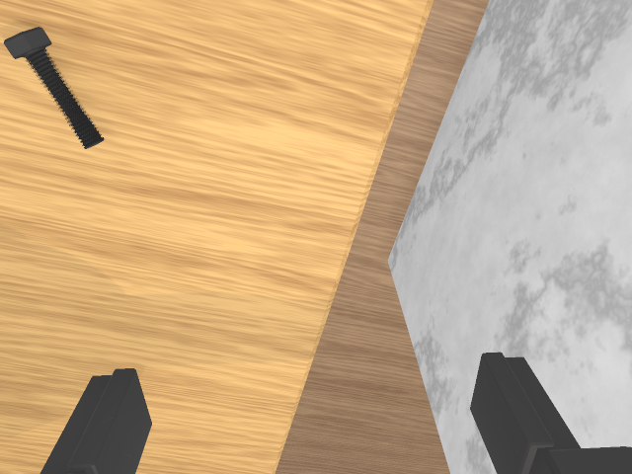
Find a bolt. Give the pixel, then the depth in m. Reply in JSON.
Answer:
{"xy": [40, 60], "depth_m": 0.108}

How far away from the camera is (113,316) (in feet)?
0.512

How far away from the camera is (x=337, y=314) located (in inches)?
50.82

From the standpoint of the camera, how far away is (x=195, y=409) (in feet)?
0.595

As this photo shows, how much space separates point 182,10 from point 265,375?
12.9cm

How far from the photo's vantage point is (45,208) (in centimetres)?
13.5

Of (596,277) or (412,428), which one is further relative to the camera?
(412,428)

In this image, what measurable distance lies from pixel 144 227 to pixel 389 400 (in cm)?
148.6

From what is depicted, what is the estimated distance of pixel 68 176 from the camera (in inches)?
5.09

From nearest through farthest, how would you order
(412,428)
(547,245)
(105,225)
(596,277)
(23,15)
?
1. (23,15)
2. (105,225)
3. (596,277)
4. (547,245)
5. (412,428)

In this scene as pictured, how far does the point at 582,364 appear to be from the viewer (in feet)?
1.534

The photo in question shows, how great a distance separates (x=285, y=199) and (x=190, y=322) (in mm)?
60

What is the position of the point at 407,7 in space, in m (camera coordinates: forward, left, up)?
(0.109, -0.023, 0.057)

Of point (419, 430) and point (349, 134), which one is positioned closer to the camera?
point (349, 134)

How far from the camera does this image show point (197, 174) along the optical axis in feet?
0.426

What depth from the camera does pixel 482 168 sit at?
0.774 metres

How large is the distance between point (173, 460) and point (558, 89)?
0.647 meters

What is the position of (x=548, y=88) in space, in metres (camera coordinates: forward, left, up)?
(0.628, -0.334, 0.213)
